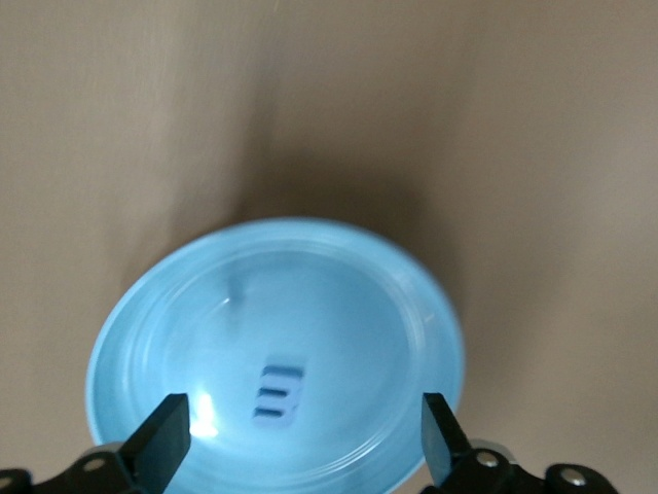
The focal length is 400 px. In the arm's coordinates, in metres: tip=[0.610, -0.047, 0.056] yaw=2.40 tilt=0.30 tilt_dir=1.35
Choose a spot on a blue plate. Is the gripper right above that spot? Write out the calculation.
Blue plate: pixel (339, 300)
Where the gripper would land: (296, 328)
Gap right in the image ~ 0.024 m
Gap up in the image ~ 0.015 m
Image right, in the arm's axes = (cos(yaw), sin(yaw)) = (cos(2.40), sin(2.40)) = (-0.737, 0.675)
Image up, in the arm's axes = (-sin(yaw), cos(yaw)) = (-0.675, -0.737)
Move = gap right * image right + gap up * image up = 0.024 * (-0.737, 0.675) + 0.015 * (-0.675, -0.737) = (-0.028, 0.005) m
Goal = tip + move = (0.610, -0.047) + (-0.028, 0.005) = (0.582, -0.042) m
Length of the move = sqrt((-0.028)**2 + 0.005**2) = 0.028 m
Lined up (within 0.02 m)? 0.028 >= 0.02, so no
